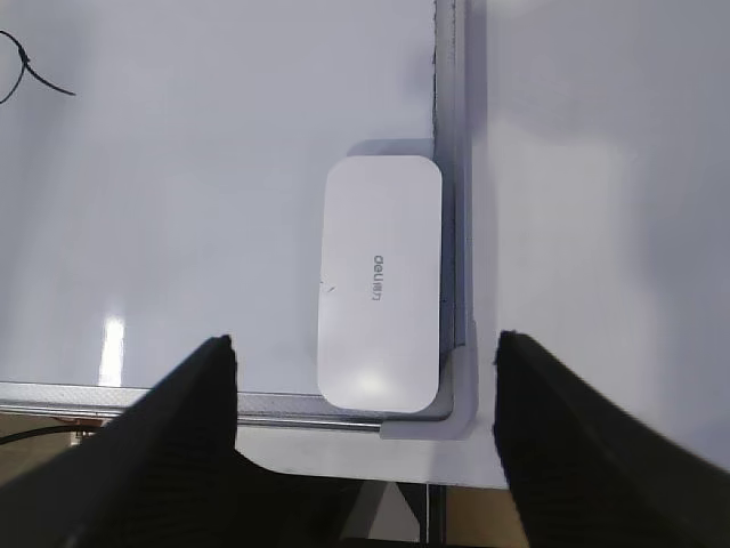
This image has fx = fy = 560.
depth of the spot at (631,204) 30.6 cm
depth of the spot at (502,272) 31.2 cm
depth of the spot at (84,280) 34.2 cm
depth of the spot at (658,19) 31.7 cm
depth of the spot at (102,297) 33.9 cm
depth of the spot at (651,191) 30.5 cm
